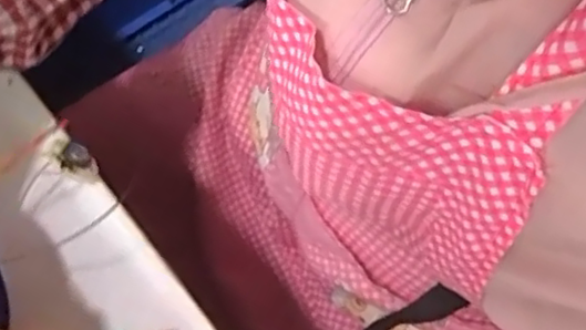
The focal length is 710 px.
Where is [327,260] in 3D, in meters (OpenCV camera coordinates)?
(0.022, 0.061, 0.452)

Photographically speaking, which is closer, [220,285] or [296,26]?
[296,26]

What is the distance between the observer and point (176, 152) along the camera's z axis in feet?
1.79

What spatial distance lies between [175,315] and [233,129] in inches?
9.19

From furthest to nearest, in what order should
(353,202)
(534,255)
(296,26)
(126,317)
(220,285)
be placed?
(220,285)
(353,202)
(126,317)
(534,255)
(296,26)

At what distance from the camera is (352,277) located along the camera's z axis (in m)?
0.44

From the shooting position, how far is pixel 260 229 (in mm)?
564

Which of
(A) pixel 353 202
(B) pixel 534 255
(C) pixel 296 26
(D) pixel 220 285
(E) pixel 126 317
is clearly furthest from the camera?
(D) pixel 220 285

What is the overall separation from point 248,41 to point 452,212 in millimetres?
299

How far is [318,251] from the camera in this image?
0.46 meters

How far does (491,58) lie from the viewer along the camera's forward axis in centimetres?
22.2

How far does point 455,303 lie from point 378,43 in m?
0.20

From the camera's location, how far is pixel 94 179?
36.1 centimetres

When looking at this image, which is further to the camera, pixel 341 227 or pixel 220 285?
pixel 220 285

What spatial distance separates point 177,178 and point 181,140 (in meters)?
0.03

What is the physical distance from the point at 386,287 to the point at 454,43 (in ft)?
0.76

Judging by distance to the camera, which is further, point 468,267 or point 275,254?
point 275,254

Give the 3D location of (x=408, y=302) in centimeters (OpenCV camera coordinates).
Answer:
(6.8, 8.1, 41.9)

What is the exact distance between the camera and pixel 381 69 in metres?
0.24

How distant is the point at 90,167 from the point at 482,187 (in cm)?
20.1

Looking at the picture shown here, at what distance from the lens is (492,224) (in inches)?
10.32

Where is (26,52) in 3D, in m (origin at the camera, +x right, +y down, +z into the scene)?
(-0.126, -0.053, 0.329)

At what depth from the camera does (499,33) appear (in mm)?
215
